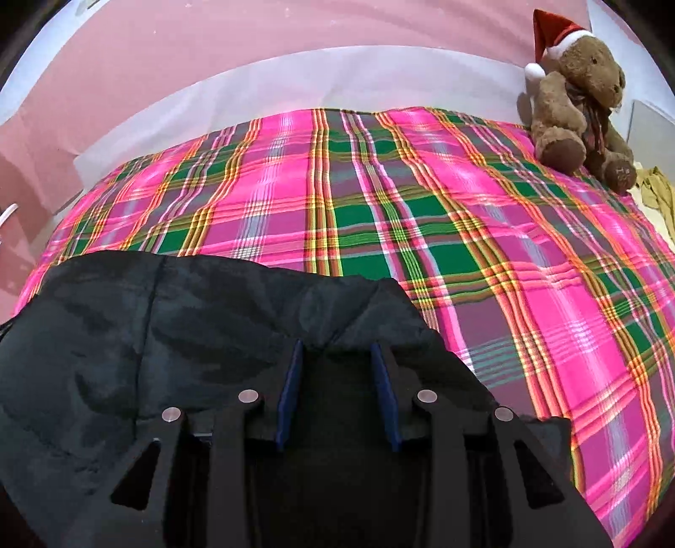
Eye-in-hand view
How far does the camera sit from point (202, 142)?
about 463 millimetres
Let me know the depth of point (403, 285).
about 186 millimetres
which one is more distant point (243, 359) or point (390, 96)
point (390, 96)
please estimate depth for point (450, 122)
about 424 millimetres
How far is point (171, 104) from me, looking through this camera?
about 435 millimetres
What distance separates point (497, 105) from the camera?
about 449 millimetres
